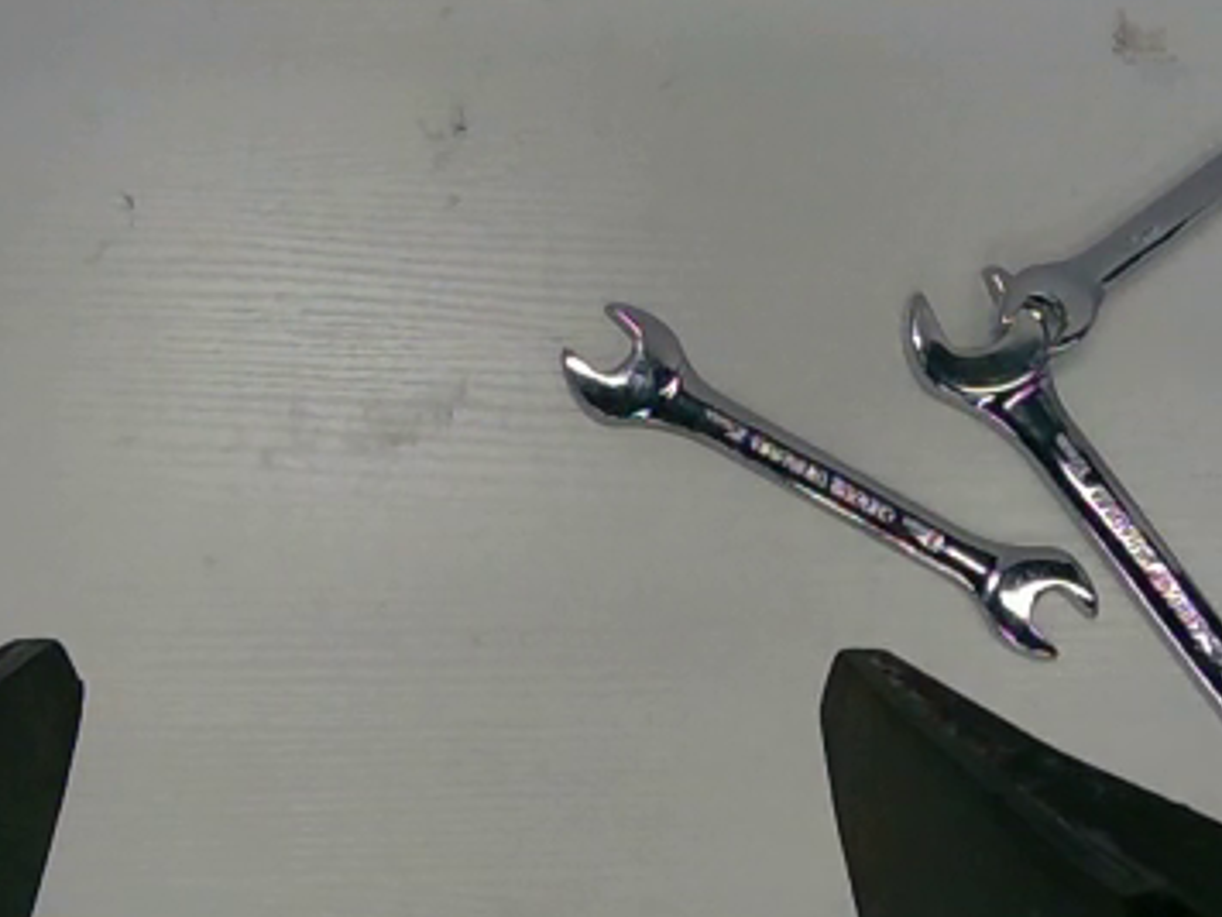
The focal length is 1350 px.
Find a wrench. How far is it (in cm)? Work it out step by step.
Pixel: (657, 389)
Edge pixels: (623, 366), (1033, 603)
Size in pixels = √((1033 - 623)² + (603 - 366)²) = 474 px
Real size ≈ 12.6 cm
Distance from the camera = focal length × real size / size in pixels = 1350 × 12.6 / 474 = 35.9 cm
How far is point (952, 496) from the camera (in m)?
0.362
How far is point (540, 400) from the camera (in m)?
0.368
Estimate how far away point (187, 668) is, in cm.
36.3
